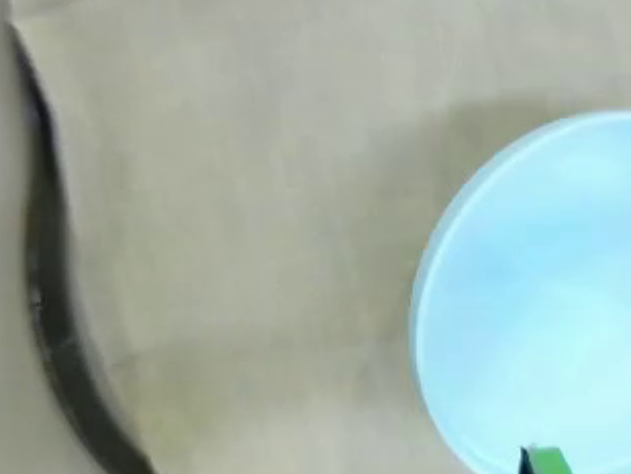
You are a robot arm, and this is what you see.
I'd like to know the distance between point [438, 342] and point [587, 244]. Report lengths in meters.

0.055 meters.

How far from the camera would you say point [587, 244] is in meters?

0.212 meters.

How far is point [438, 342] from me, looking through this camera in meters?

0.206 meters.

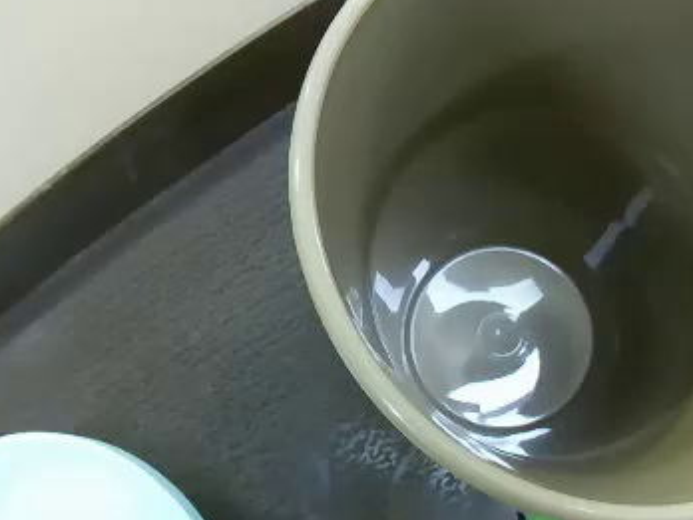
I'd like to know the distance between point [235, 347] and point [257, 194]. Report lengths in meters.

0.057 meters.

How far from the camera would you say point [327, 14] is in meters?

0.257 meters.

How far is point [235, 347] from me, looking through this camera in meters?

0.249 meters.

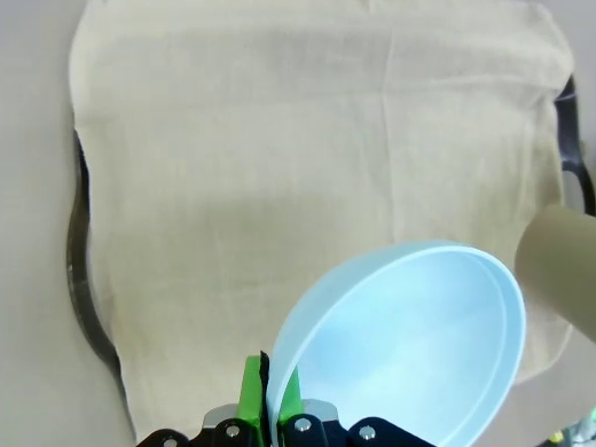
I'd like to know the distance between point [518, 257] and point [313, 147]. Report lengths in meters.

0.162 meters.

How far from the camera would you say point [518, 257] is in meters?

0.264 meters.

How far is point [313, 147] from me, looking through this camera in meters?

0.266 meters.

